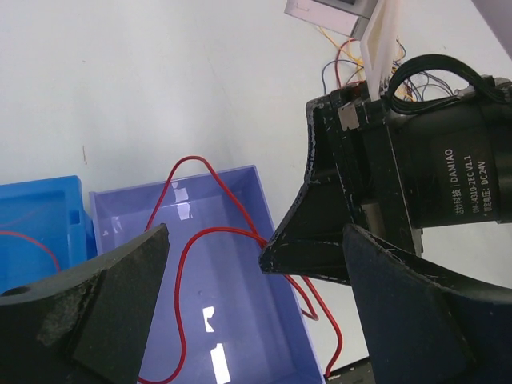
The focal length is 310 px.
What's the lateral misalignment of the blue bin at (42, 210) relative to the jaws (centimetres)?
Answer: Roughly 18 cm left for the blue bin at (42, 210).
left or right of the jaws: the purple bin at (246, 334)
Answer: Left for the purple bin at (246, 334).
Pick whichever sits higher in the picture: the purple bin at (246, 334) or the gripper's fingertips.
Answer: In the picture, the gripper's fingertips appear higher than the purple bin at (246, 334).
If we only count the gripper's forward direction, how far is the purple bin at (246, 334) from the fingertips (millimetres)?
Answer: Approximately 18 mm.
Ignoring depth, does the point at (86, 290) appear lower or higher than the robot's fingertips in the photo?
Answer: The point at (86, 290) is lower in the photo.
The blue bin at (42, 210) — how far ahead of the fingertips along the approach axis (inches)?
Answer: Estimated 3 in.
